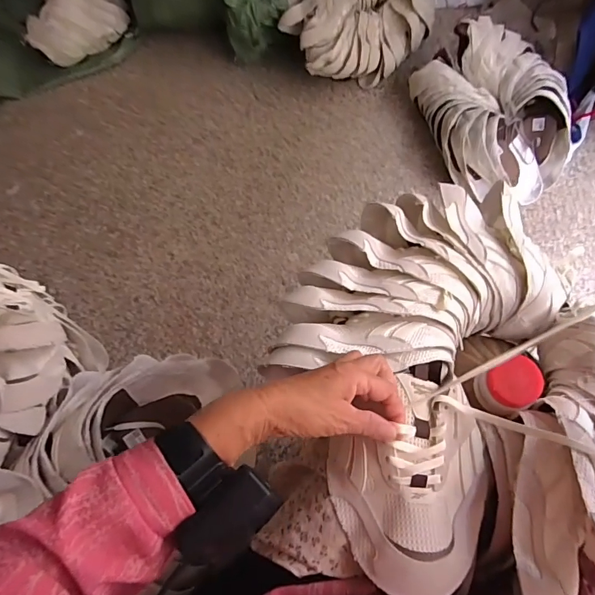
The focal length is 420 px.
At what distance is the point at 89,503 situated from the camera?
277 mm

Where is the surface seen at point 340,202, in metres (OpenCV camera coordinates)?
(0.116, -0.230, 1.058)

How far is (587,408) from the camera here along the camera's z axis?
1.266 feet

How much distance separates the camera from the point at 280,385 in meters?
0.338

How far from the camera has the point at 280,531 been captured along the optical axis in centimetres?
39.0

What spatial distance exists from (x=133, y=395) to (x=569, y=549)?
593 mm

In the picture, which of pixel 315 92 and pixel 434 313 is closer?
pixel 434 313

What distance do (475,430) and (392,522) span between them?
0.431 ft

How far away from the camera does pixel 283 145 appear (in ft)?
3.769

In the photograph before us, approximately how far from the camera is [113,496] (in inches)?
10.95

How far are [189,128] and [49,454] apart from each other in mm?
893

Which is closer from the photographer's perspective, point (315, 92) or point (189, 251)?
point (189, 251)

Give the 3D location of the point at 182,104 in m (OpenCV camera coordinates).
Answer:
(-0.302, -0.518, 1.238)

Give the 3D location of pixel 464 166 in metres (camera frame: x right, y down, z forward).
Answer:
(0.395, -0.300, 0.967)

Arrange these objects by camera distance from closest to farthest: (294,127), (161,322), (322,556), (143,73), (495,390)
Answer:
1. (322,556)
2. (495,390)
3. (161,322)
4. (294,127)
5. (143,73)

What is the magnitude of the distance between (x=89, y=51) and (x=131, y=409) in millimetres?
1108

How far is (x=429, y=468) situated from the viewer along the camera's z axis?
0.364 m

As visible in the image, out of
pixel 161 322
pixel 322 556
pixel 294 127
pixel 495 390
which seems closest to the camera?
pixel 322 556

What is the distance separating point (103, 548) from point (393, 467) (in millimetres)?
230

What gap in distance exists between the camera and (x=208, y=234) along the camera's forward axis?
3.403ft

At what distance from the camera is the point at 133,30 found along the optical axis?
133.8cm

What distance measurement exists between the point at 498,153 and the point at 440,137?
0.490 ft

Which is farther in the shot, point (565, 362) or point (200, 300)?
point (200, 300)
